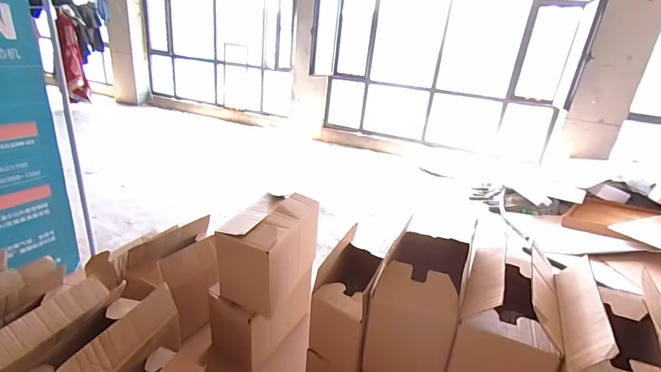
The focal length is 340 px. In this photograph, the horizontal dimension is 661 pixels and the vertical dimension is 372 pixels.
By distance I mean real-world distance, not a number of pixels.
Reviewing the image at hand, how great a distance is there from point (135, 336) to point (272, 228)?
294 millimetres

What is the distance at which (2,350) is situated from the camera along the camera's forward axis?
53.2 cm

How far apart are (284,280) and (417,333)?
0.969 feet

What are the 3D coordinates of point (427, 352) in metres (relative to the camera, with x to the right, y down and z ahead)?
(0.157, 0.269, 0.557)

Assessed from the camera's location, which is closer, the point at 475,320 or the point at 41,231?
the point at 475,320

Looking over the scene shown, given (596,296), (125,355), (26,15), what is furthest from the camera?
(26,15)

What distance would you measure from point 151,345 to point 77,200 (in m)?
0.845

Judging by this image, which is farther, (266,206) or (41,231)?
(41,231)

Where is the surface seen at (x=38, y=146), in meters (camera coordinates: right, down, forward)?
(-0.876, -0.118, 1.031)

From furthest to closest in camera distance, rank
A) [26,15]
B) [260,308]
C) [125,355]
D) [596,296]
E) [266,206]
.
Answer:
[26,15] > [266,206] > [260,308] > [125,355] > [596,296]

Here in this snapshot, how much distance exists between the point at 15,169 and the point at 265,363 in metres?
0.920

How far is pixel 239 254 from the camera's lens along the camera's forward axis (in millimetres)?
658

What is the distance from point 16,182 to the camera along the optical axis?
39.90 inches

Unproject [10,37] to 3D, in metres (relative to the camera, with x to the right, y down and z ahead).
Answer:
(-0.844, -0.392, 0.908)

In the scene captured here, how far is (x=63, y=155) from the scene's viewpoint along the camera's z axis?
110.6cm

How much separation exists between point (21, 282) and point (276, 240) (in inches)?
18.50

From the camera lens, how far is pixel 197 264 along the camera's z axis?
0.805 metres

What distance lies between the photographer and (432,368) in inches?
22.19

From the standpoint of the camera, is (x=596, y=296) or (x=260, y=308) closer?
(x=596, y=296)

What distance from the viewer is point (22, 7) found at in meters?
0.979

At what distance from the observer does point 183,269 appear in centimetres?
77.9

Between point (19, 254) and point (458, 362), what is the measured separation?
4.139 feet

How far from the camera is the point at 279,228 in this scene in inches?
27.09
